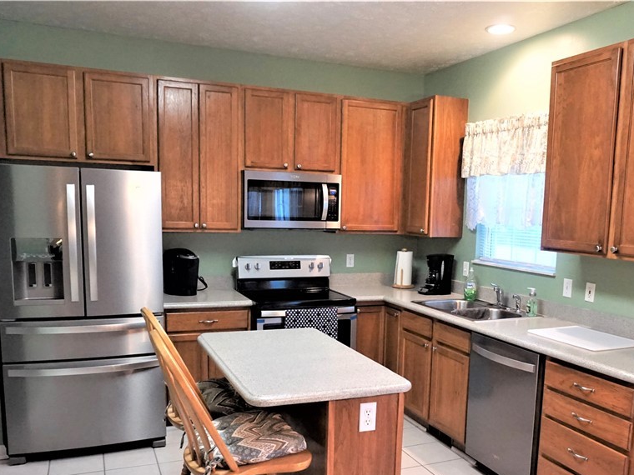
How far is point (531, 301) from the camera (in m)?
3.888
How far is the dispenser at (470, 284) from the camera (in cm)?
456.9
